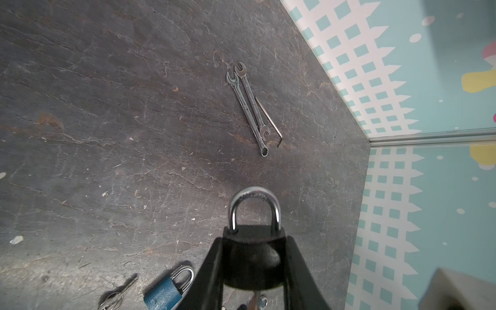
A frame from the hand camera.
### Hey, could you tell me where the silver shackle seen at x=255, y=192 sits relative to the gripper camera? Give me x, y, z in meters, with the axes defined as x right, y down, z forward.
(0.003, 0.021, 0.093)

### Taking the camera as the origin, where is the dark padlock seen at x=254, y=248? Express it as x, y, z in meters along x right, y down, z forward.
(0.001, 0.044, 0.083)

